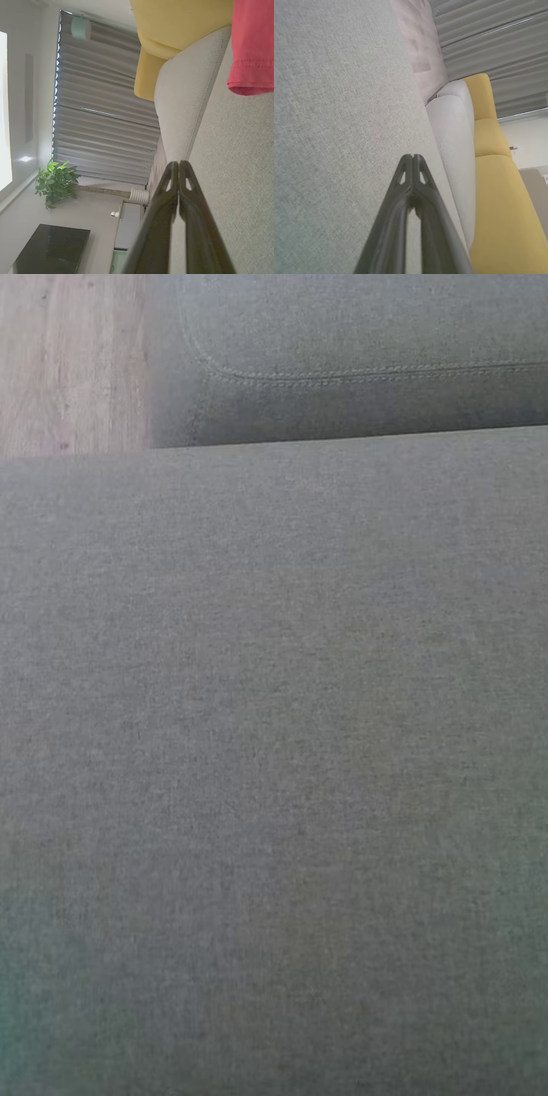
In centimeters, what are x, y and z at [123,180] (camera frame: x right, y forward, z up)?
(-29.4, 428.9, -97.8)

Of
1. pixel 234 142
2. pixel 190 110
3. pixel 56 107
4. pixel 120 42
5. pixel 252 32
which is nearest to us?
pixel 252 32

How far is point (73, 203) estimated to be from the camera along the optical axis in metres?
3.46

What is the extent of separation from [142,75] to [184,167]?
2753mm

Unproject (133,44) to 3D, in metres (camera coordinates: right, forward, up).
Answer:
(-0.045, 3.414, 1.573)

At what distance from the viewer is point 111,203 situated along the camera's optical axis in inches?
139.89

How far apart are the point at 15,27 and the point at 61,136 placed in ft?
6.08

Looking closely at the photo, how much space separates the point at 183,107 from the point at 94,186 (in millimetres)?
3388

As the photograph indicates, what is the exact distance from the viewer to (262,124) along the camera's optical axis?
171 millimetres

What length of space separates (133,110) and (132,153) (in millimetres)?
916

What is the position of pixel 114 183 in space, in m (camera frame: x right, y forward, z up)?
(-0.479, 4.187, -1.015)

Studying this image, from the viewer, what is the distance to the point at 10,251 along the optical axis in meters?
2.50

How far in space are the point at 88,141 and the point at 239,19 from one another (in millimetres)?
4021

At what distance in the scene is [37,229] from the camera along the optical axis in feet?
9.10

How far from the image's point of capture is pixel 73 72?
364.2 centimetres

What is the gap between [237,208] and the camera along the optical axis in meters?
0.18

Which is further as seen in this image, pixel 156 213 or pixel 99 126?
pixel 99 126

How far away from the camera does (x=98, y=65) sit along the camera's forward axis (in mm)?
3567

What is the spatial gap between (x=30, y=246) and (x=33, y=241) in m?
0.07

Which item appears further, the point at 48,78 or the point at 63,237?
the point at 48,78

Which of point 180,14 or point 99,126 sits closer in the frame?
point 180,14

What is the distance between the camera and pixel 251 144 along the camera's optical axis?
7.14 inches

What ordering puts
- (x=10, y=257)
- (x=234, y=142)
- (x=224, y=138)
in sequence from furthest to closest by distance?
(x=10, y=257)
(x=224, y=138)
(x=234, y=142)
